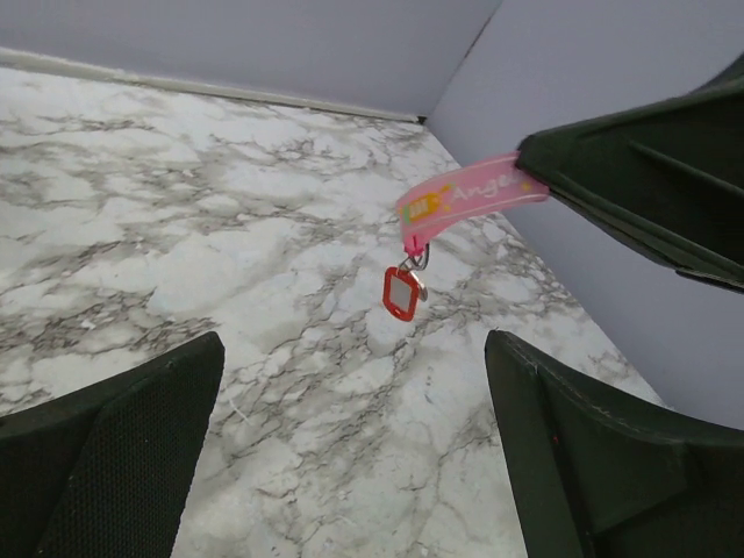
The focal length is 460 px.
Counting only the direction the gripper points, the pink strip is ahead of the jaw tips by 4.7 cm.
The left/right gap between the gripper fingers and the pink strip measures 4.8 cm to the right.
